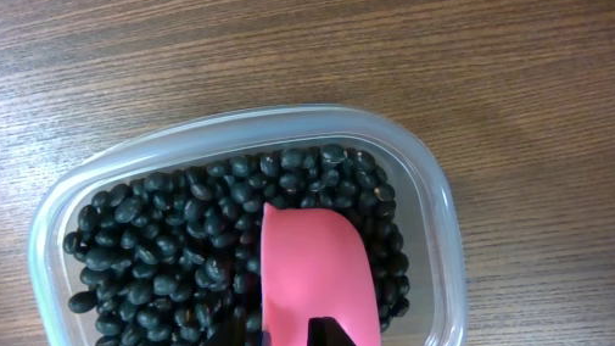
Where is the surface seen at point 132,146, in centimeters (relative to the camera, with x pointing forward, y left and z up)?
(14.0, 6.4, 1.0)

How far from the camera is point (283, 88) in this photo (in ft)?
0.673

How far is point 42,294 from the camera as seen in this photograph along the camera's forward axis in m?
0.142

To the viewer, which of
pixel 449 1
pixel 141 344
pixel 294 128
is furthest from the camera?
pixel 449 1

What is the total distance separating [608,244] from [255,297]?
0.604 ft

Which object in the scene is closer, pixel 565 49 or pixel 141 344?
pixel 141 344

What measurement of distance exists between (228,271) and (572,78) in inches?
7.41

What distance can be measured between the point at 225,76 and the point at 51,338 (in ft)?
0.465

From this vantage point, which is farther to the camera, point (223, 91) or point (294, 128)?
point (223, 91)

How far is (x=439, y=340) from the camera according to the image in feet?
0.475

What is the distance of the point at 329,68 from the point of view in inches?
8.01

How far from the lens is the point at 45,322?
143mm

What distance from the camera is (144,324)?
0.156 meters

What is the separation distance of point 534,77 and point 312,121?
132mm

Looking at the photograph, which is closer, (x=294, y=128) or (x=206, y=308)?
(x=294, y=128)

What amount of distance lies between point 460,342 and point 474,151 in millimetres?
101

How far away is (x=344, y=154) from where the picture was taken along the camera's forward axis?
16.5 cm

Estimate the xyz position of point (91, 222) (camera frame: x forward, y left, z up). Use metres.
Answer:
(0.151, 0.086, -0.020)

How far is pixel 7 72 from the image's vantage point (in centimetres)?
20.6

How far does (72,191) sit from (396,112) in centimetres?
15.2

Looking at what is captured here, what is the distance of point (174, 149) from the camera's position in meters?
0.139

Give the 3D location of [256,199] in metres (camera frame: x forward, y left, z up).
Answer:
(0.160, 0.021, -0.011)

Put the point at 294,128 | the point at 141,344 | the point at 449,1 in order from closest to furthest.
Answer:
the point at 294,128 < the point at 141,344 < the point at 449,1
